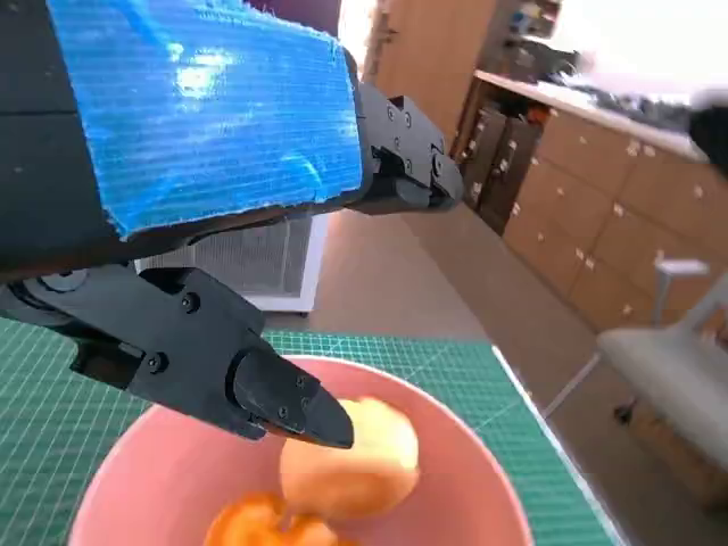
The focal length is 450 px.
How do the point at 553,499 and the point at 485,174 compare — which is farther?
the point at 485,174

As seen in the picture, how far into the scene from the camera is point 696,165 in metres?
1.612

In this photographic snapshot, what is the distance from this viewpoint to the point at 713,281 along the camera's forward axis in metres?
1.455

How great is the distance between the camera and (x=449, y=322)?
6.122 ft

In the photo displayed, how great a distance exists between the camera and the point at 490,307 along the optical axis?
204.6cm

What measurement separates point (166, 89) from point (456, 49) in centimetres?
386.8

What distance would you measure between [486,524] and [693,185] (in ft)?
6.087

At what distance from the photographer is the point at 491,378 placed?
17.97 inches

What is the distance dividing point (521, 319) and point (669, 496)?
0.857 metres

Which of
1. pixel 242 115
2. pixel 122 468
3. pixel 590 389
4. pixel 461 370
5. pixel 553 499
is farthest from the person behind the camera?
pixel 590 389

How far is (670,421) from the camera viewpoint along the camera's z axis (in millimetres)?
1031

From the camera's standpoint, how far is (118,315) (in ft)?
0.249

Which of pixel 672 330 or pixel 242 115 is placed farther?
pixel 672 330

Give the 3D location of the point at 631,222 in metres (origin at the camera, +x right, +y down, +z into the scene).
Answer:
(1.127, -0.224, 1.853)

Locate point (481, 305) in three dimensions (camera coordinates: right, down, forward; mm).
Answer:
(547, 136, 2049)

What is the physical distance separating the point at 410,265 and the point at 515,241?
76.5cm

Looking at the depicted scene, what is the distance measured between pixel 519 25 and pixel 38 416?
3913 mm

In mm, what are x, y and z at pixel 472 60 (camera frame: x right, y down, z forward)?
(843, -1647, 3397)

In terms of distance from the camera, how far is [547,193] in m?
2.364

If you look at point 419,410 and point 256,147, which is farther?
point 419,410

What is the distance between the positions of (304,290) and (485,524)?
141.8cm

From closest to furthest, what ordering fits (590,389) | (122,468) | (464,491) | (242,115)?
(242,115) < (122,468) < (464,491) < (590,389)

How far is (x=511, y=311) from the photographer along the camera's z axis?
2062 millimetres
